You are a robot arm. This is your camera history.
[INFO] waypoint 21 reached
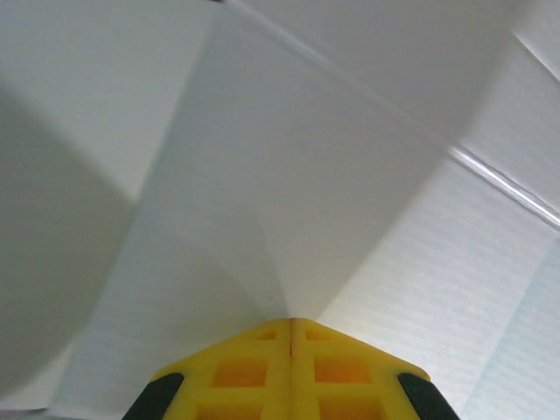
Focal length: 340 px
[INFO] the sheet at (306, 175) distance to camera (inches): 3.6
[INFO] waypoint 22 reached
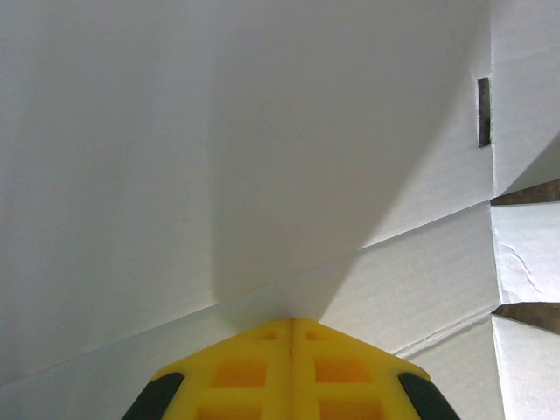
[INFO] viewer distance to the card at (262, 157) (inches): 3.3
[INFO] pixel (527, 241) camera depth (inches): 4.3
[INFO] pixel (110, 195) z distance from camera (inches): 3.0
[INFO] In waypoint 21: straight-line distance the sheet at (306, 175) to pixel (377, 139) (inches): 0.9
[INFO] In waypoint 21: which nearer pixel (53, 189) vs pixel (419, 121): pixel (53, 189)
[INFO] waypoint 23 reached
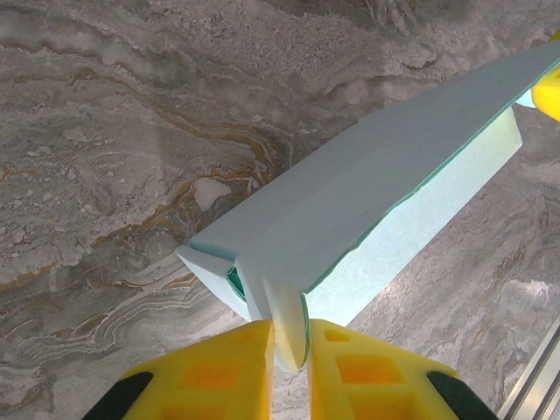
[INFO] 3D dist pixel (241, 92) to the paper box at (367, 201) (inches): 5.6
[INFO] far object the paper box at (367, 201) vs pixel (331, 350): paper box at (367, 201)
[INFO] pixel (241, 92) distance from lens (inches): 8.6
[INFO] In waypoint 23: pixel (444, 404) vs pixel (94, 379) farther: pixel (94, 379)
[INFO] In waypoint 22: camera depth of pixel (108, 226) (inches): 3.0
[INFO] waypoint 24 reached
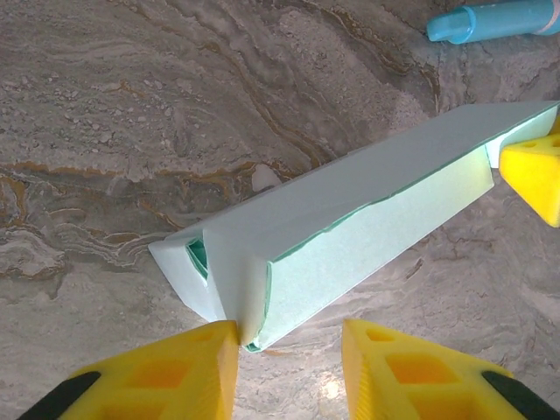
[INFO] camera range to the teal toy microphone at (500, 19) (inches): 12.8
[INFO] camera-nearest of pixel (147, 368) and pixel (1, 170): pixel (147, 368)
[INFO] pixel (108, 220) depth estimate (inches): 7.3
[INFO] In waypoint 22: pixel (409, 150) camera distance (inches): 3.8
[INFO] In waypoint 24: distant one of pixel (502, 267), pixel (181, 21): pixel (502, 267)
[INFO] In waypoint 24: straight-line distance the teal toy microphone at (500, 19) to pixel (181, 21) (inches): 11.8
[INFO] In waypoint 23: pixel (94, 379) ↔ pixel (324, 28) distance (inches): 10.3
